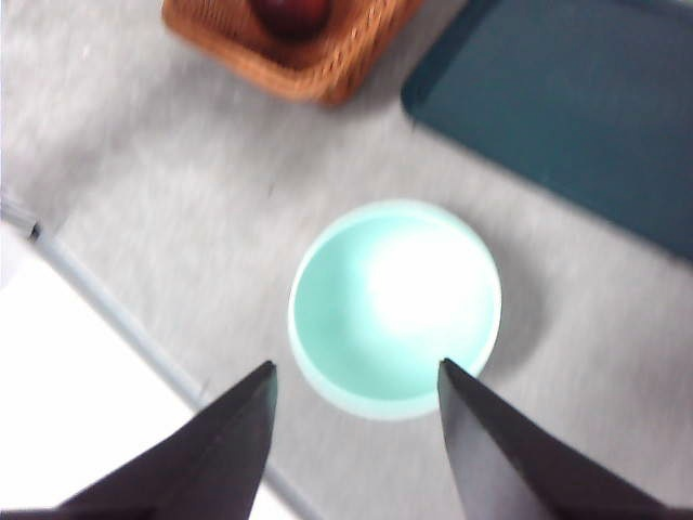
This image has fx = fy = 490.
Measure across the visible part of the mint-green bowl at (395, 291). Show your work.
Actual span ≈ 11.9 cm
Edge pixels: (288, 309), (499, 309)
Apparent span = 499 − 288 = 211 px
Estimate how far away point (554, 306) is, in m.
0.299
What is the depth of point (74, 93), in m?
0.507
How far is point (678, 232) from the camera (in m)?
0.286
